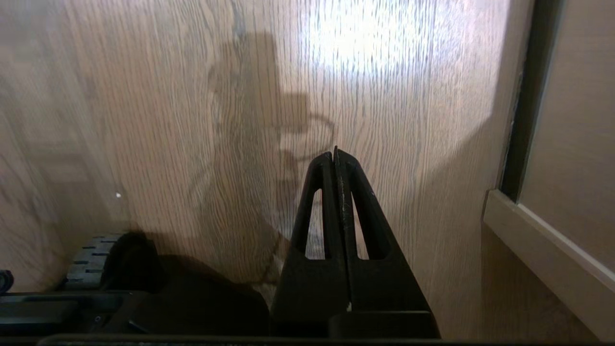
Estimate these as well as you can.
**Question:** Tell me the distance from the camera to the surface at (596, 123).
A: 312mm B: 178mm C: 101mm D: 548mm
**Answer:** A

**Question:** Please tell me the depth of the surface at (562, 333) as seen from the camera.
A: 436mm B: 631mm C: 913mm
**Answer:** B

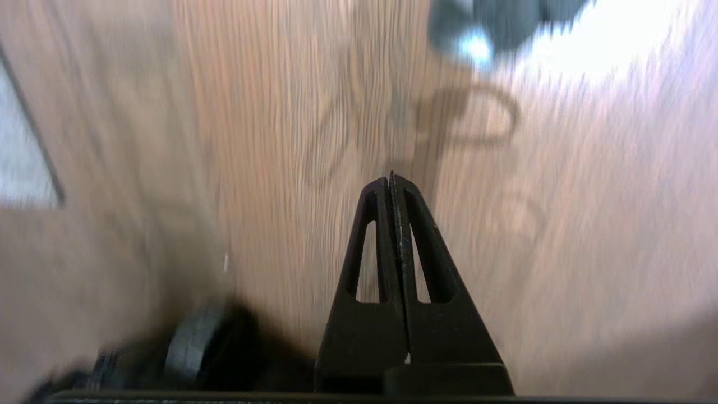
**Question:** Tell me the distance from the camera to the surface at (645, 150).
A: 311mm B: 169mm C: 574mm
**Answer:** A

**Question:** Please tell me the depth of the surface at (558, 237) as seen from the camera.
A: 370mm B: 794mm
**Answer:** A

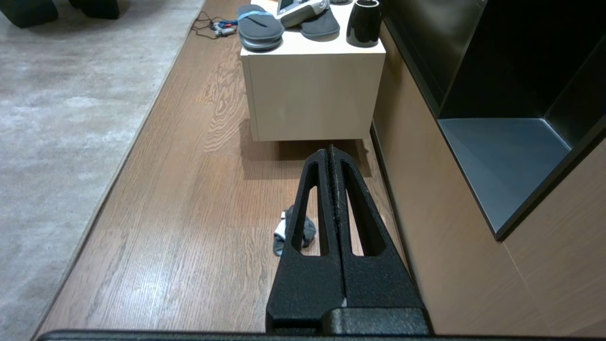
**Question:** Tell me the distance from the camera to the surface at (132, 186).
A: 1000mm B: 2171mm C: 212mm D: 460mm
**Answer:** A

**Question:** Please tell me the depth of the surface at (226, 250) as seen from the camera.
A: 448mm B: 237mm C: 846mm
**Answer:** C

